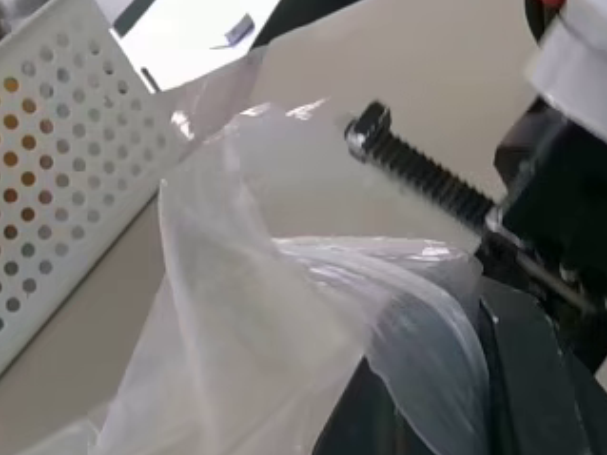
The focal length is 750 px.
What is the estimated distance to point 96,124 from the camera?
52.2 cm

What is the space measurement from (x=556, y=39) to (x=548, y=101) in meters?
0.014

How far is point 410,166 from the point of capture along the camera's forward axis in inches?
5.95

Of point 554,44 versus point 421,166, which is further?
point 421,166

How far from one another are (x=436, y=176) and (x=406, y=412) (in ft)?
0.281

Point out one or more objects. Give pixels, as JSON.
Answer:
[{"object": "bag", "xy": [240, 436]}]

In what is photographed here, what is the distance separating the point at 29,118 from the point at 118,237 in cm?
9.5

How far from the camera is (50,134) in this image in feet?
1.643

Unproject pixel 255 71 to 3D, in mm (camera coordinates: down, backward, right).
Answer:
(-129, -640, -38)

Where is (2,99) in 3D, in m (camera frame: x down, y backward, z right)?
(-0.077, -0.483, -0.180)

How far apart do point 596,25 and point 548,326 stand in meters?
0.046

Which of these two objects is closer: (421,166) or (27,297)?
(421,166)

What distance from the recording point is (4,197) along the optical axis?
482 millimetres

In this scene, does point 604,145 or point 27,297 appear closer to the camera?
point 604,145

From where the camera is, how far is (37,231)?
49.3 centimetres

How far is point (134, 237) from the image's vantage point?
1.711 feet

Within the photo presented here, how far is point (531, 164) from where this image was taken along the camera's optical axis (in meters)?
0.122

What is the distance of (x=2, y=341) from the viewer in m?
0.475
